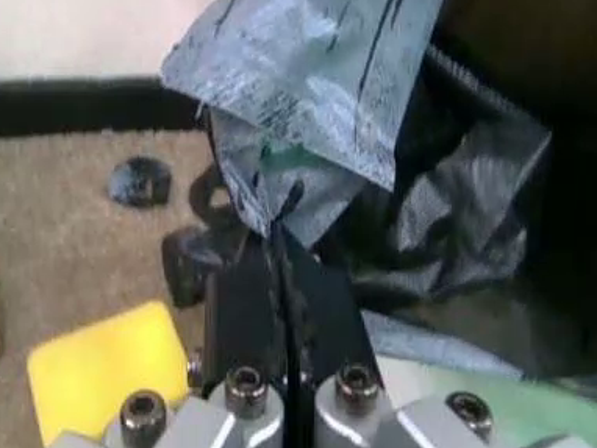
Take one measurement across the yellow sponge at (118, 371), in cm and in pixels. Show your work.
Physical span ≈ 11.3 cm
Edge pixels: (33, 403), (183, 347)
Span in the image = √((183 - 33)² + (403 - 347)²) = 160 px
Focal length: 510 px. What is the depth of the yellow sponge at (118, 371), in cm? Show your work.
Depth = focal length × physical span / span in the image = 510 × 11.3 / 160 = 36.0 cm
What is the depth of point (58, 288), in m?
0.439
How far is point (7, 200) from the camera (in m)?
0.476
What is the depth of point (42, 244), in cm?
45.8
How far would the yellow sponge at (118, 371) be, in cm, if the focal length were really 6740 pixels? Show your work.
Depth = focal length × physical span / span in the image = 6740 × 11.3 / 160 = 476.0 cm
